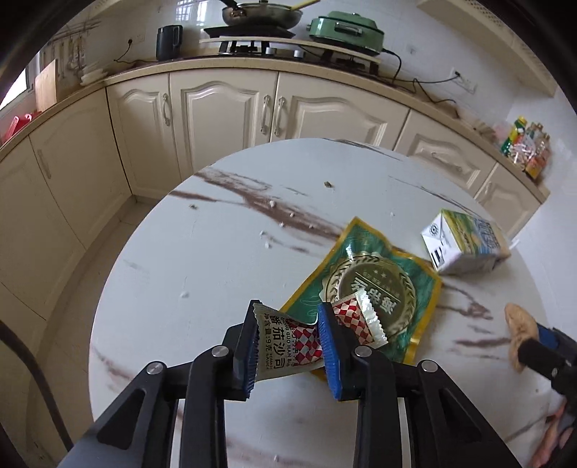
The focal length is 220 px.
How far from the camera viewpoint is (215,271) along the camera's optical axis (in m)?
0.138

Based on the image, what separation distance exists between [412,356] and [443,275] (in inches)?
3.31

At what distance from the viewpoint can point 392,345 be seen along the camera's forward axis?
0.396 ft

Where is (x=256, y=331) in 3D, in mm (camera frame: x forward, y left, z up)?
(90, 13, -34)

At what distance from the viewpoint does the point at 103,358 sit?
8.7cm

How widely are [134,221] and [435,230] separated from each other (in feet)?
4.571

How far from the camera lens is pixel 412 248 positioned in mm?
177

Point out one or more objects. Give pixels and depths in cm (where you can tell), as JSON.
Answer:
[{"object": "milk carton", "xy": [465, 244]}, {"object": "red-and-white checked ketchup sachet", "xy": [279, 345], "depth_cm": 10.2}, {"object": "green cooker", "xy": [342, 29]}, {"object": "black kettle", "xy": [168, 41]}, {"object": "round marble table", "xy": [216, 269], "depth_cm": 13.9}]

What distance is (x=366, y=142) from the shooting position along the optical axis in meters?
0.670

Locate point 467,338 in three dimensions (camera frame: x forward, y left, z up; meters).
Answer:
(0.125, -0.134, -0.066)

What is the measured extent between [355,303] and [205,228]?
0.371ft

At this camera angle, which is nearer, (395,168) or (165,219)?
(165,219)

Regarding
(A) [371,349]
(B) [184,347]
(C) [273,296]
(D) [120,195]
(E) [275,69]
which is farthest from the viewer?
(D) [120,195]

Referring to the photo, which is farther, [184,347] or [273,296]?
[273,296]

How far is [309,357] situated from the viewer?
0.107 metres

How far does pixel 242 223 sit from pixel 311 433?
5.66 inches

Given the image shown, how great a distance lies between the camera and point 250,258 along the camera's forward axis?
148 mm

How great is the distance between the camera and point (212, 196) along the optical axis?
0.183 m
